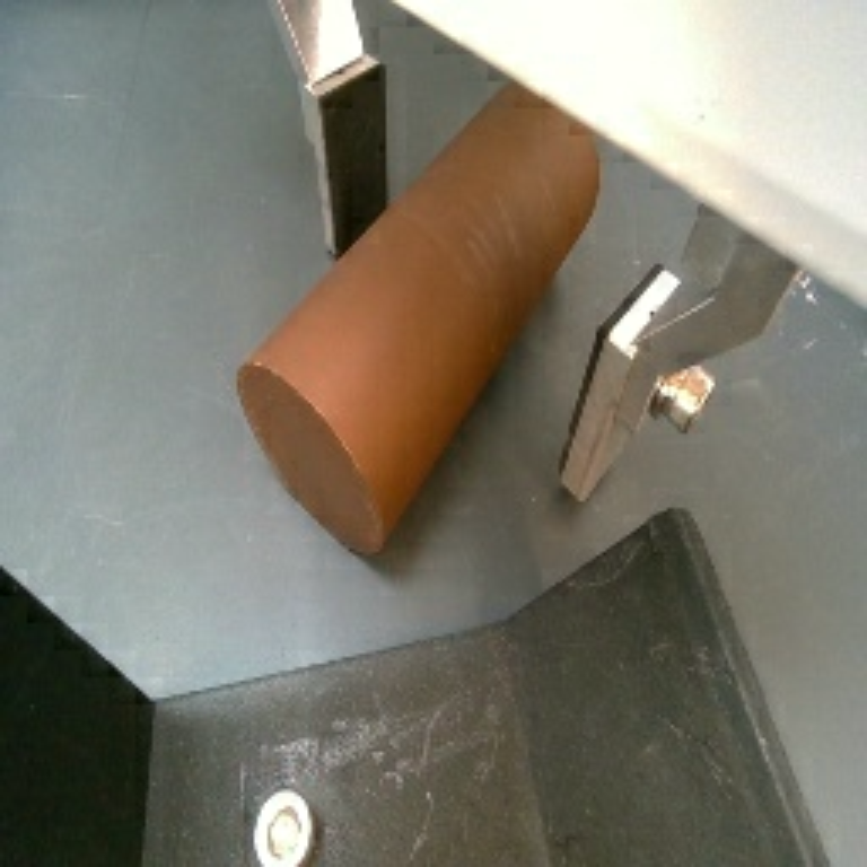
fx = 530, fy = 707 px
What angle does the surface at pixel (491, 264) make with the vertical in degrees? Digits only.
49
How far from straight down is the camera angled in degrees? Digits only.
35
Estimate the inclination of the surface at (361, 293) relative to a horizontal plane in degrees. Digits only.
6
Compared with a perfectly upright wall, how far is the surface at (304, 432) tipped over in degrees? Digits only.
1
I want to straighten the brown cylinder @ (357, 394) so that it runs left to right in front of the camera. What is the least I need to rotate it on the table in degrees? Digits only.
54
